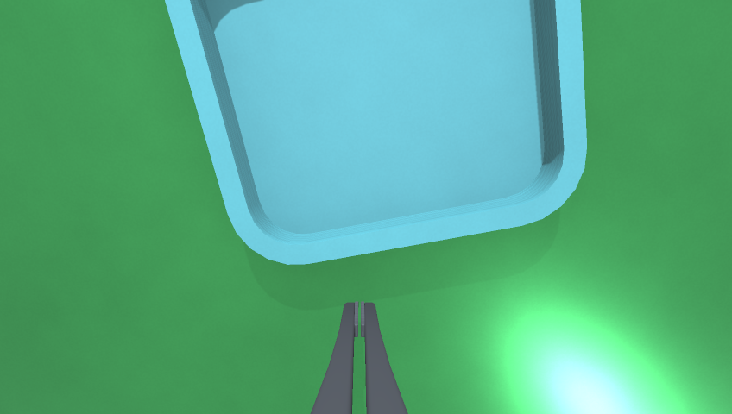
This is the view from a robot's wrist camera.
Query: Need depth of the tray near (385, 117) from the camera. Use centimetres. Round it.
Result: 12
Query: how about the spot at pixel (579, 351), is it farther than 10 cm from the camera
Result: yes
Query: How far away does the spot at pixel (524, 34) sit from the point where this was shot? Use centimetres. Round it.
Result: 11
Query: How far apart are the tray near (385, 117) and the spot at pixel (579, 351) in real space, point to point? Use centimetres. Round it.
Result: 13
